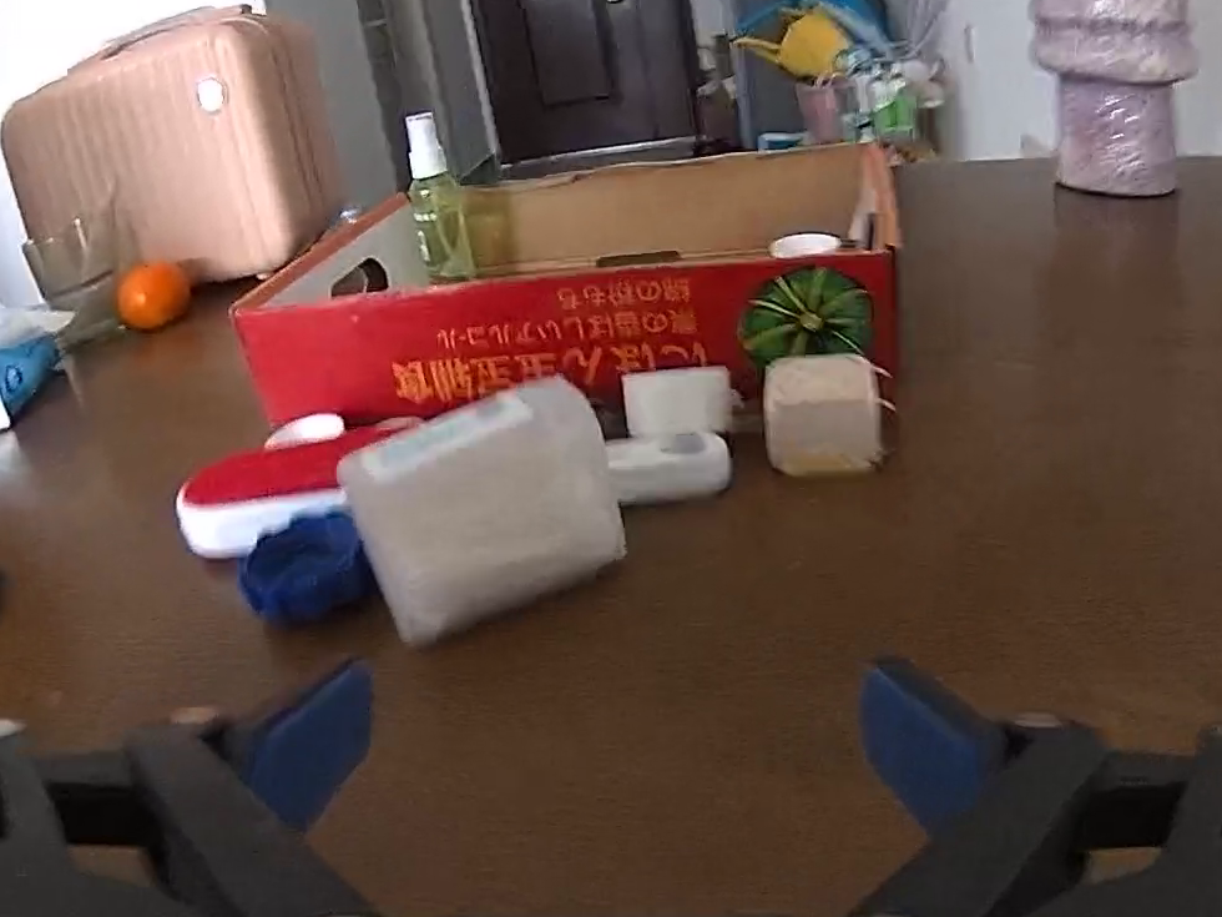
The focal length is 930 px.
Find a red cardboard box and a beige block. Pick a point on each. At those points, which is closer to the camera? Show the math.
Red cardboard box: at (567, 325), depth ≈ 41.2 cm
Beige block: at (823, 414), depth ≈ 34.9 cm
Depths: 34.9 < 41.2
Closer: beige block
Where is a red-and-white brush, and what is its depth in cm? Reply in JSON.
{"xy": [256, 499], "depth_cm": 36.3}
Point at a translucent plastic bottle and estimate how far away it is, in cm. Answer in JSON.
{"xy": [486, 512], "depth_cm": 29.4}
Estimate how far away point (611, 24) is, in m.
4.586
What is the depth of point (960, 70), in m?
1.940
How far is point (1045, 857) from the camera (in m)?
0.068
